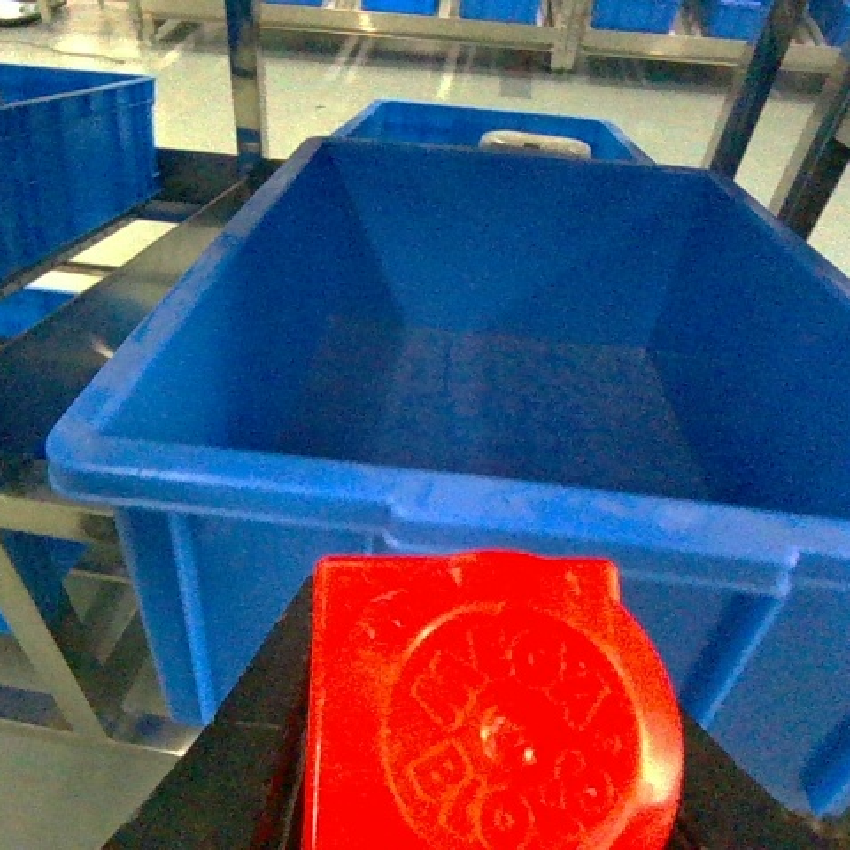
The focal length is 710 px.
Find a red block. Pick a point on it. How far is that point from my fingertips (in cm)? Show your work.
Where the fingertips would meet: at (432, 597), depth ≈ 10.1 cm
Red block: at (489, 707), depth ≈ 6.4 cm
Ahead = object depth − fingertip depth = 6.4 − 10.1 = -3.7 cm
Right of the fingertips ≈ 0.2 cm
Down from the fingertips ≈ 0.2 cm
Total distance = √(ahead² + right² + down²) = √((-3.7)² + 0.2² + 0.2²) = 3.7 cm
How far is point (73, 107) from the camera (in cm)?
83.2
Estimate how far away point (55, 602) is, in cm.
62.9
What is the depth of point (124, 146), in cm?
98.1
